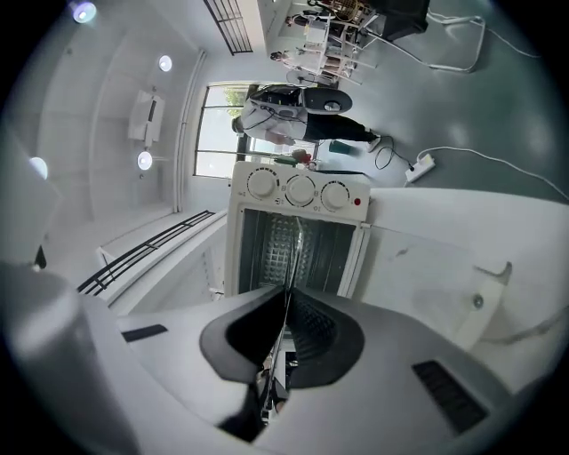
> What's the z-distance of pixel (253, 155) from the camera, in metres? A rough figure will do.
4.13
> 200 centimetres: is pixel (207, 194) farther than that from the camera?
Yes.
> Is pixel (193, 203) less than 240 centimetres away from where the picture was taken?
No.
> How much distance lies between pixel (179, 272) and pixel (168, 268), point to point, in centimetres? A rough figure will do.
23
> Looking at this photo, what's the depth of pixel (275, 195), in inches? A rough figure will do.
9
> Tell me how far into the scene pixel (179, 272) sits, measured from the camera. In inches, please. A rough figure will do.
69
